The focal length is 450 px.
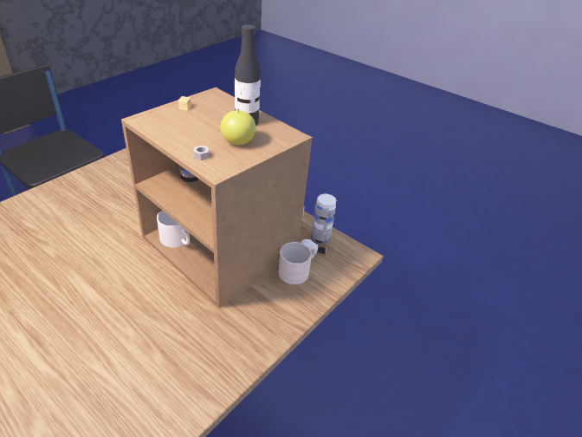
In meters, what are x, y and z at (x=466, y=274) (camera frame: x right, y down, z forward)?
(0.984, 0.315, 2.606)

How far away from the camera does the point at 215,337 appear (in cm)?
109.9

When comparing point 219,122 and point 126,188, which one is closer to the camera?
point 219,122

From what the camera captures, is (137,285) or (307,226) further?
(307,226)

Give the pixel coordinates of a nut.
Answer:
(201, 153)

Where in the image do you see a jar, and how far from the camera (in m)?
[323,218], 1.323 m

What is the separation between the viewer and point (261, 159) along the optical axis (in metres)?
1.001

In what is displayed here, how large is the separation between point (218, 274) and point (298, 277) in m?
0.248

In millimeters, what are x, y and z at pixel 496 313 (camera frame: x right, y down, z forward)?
(1061, 491, 2404)

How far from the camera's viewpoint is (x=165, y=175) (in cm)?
125.4

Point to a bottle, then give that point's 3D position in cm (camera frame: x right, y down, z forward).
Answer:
(248, 75), at (-9.9, -32.6, 102.4)

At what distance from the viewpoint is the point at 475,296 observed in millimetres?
2480

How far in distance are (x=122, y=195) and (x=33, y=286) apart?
435 mm

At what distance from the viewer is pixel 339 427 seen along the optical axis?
6.105ft

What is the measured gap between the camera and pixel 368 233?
2806 mm

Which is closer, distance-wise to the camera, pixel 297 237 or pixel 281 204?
pixel 281 204

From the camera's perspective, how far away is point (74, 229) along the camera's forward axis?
4.428 ft

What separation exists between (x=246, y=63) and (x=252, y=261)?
1.607ft

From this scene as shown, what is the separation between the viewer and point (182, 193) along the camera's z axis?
119.6cm

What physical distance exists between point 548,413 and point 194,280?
1707 mm

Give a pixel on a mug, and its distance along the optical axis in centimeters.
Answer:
[171,233], 127.2 centimeters
